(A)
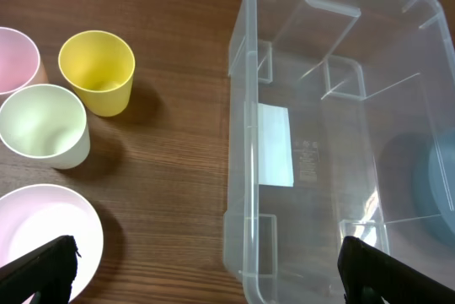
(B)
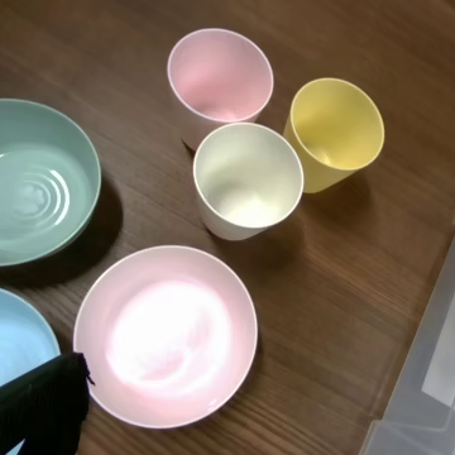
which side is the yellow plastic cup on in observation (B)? right
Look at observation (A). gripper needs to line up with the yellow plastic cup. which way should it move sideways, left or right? left
